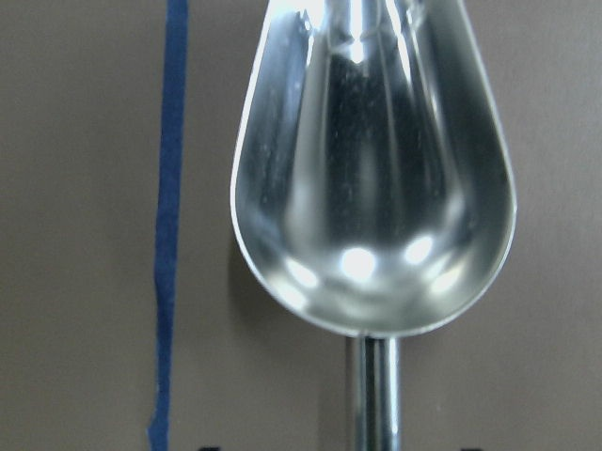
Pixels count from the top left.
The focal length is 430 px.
How far back from the lens is the point at (x=508, y=381)? Reply in plain English.
7.6 inches from the camera.
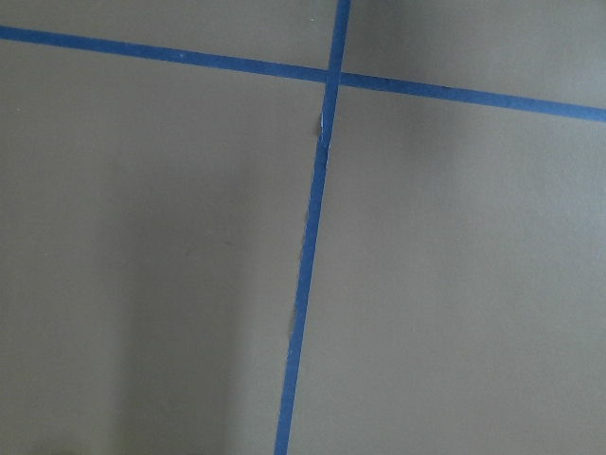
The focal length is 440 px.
How far back from the lens is the point at (x=489, y=62)? Reply in plain English.
13.4 inches from the camera.
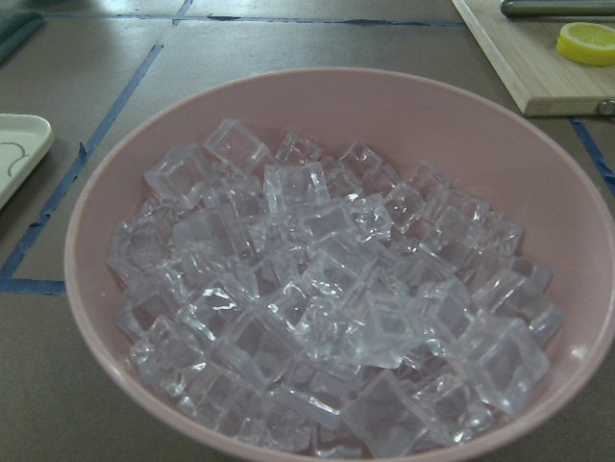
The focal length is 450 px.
How far back from the lens is the point at (x=535, y=284)? Reply in plain English.
7.1 inches from the camera.
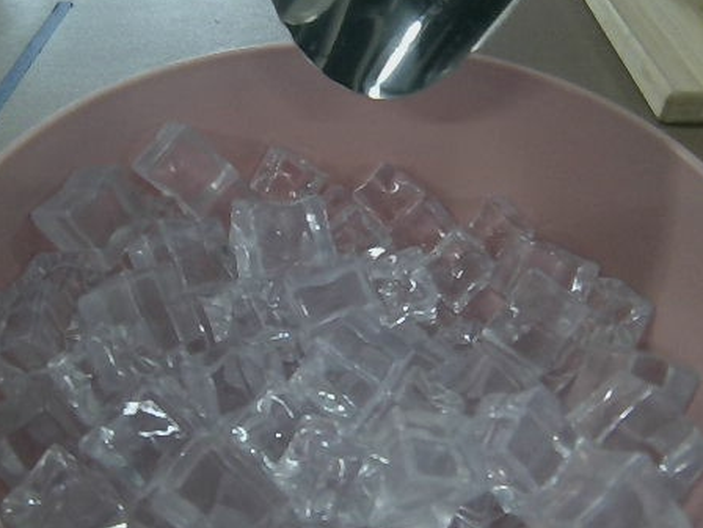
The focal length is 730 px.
How far back from the lens is the point at (x=650, y=129)? Reply in plain English.
8.5 inches from the camera.
